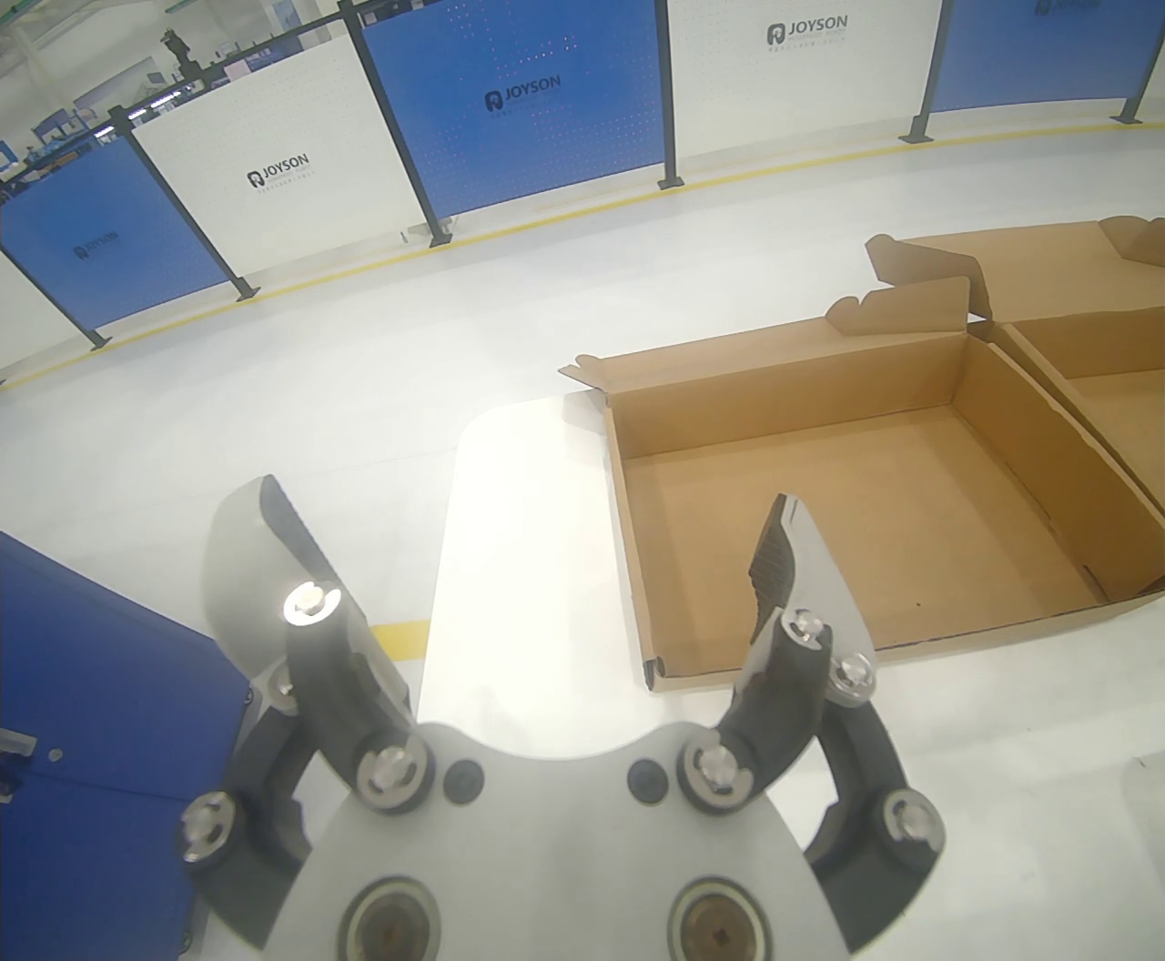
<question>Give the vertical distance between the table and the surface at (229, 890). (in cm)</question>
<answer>~25.2 cm</answer>
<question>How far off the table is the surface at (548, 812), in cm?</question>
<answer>~25.2 cm</answer>
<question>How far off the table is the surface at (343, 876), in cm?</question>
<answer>~25.7 cm</answer>
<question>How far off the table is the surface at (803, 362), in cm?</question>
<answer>~6.9 cm</answer>
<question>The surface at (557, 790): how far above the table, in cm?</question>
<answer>~25.1 cm</answer>
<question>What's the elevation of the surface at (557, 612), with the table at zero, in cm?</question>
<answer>~0.0 cm</answer>
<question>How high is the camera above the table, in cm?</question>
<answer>~32.0 cm</answer>
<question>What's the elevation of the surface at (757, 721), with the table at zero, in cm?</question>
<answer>~24.0 cm</answer>
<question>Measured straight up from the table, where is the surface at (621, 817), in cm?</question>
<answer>~25.0 cm</answer>
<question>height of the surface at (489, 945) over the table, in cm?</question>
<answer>~25.6 cm</answer>
